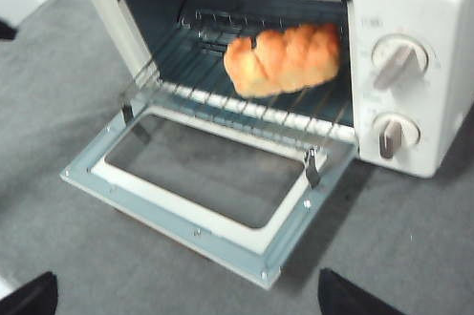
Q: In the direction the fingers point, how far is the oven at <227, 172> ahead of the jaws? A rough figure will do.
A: Approximately 36 centimetres.
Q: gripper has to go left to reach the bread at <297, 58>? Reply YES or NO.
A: NO.
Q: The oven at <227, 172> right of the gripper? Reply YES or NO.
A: YES.
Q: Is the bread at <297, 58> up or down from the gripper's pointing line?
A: Up.
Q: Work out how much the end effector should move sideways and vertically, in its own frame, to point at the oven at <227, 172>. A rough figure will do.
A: 5 centimetres to the right, 10 centimetres down.
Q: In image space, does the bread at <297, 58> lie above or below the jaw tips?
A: Above.
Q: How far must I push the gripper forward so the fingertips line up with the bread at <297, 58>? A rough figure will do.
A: Approximately 30 centimetres.
